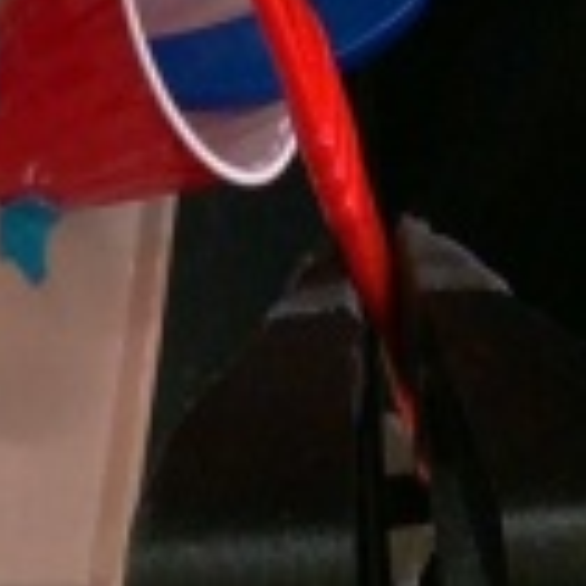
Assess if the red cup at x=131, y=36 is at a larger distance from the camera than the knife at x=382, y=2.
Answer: No
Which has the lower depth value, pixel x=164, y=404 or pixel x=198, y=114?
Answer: pixel x=198, y=114
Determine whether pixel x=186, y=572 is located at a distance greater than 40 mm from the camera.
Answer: Yes
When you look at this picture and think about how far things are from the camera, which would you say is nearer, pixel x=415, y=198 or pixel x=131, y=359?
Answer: pixel x=131, y=359
